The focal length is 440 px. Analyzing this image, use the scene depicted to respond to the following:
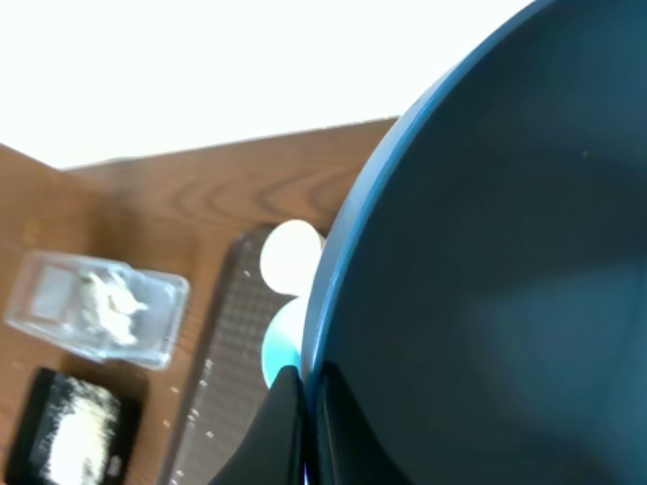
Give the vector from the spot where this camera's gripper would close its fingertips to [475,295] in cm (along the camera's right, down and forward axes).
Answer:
(5.1, -1.8, 4.1)

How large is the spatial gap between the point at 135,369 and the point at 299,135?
1.425 ft

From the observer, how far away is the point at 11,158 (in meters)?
0.981

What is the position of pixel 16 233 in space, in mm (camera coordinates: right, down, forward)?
(-728, -21, 994)

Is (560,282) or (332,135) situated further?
(332,135)

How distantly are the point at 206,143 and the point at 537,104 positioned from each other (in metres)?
0.680

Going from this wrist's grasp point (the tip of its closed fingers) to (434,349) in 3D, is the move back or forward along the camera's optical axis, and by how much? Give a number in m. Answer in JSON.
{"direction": "forward", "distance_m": 0.036}

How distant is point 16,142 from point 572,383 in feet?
3.732

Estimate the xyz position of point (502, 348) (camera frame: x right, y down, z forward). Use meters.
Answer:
(0.057, 0.034, 0.143)

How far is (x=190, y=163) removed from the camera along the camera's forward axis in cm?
75.8

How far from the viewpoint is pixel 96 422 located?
65.6 centimetres

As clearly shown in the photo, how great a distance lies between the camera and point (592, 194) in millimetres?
146

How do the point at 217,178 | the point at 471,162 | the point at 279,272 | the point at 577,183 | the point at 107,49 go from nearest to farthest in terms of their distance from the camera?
1. the point at 471,162
2. the point at 577,183
3. the point at 279,272
4. the point at 107,49
5. the point at 217,178

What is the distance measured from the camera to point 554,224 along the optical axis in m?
0.143

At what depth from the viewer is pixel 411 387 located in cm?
12.6

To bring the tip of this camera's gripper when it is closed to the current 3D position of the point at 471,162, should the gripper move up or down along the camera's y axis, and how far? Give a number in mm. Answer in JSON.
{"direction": "up", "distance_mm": 56}

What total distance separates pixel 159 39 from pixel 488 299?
49.9cm

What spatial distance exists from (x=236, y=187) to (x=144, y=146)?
26.5 centimetres

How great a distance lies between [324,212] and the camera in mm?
565

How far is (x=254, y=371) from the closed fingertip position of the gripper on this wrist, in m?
0.469

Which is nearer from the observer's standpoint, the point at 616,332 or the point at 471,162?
the point at 471,162

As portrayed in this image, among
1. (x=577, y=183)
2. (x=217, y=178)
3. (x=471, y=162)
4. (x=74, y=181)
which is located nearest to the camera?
(x=471, y=162)

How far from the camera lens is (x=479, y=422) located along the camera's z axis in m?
0.139

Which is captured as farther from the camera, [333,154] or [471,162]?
[333,154]

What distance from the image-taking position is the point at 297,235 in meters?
0.468

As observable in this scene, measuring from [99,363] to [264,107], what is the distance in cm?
50.0

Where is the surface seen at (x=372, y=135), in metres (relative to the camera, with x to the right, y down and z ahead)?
(0.062, -0.137, 0.562)
